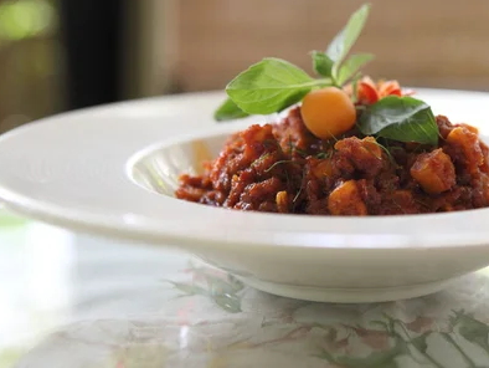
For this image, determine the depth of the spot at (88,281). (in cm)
The spot at (88,281) appears at a camera distance of 44.9 cm.
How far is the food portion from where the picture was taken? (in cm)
The z-distance from the camera to the food portion is 43.3 cm.
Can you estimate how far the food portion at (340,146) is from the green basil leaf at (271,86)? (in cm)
The actual distance between the green basil leaf at (271,86) and the food portion at (340,146) is close to 3.7 cm.
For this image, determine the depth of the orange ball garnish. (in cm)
From the viewpoint of this photo, the orange ball garnish is 45.3 cm away.
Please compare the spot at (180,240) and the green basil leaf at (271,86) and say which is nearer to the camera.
Depth-wise, of the spot at (180,240) and the green basil leaf at (271,86), the nearer is the spot at (180,240).
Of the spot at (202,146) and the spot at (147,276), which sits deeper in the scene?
Comparing the spot at (147,276) and the spot at (202,146), the more distant object is the spot at (202,146).
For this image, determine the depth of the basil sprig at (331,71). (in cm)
The estimated depth of the basil sprig at (331,71) from the camera is 47.0 cm.
